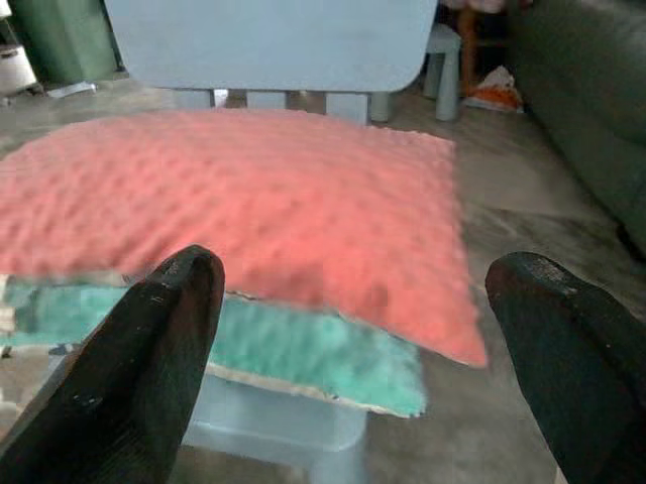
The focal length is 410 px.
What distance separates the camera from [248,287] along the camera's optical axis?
24.0 centimetres

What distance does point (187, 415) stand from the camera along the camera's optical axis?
8.1 cm

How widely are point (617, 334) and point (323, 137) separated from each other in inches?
12.55

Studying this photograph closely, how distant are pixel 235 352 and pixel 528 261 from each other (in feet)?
0.723

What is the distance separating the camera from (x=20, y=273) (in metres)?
0.274

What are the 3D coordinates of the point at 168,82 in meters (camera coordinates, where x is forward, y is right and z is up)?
(0.476, -0.178, 0.181)

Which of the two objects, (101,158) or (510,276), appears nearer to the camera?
(510,276)

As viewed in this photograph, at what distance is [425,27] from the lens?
0.387 meters

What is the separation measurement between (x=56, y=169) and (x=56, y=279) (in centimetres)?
10.8

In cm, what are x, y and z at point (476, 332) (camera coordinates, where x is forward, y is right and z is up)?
(22.9, 8.7, -5.3)

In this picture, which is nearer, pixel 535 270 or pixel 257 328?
pixel 535 270

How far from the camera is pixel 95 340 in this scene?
0.064 metres

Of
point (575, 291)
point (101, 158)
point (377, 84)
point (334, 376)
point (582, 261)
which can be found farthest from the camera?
point (582, 261)

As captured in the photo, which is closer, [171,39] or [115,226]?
[115,226]

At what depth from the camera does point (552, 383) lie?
79 millimetres

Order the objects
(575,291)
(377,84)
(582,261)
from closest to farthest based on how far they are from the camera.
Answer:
1. (575,291)
2. (377,84)
3. (582,261)

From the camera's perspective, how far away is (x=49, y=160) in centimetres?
34.8

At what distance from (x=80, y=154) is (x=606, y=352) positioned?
39.1 centimetres

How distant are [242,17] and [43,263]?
1.007ft

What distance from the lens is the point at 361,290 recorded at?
0.778 feet

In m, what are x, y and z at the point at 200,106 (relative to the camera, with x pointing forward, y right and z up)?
(0.482, -0.143, 0.155)

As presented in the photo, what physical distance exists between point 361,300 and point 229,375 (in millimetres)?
112

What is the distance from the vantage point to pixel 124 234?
271mm
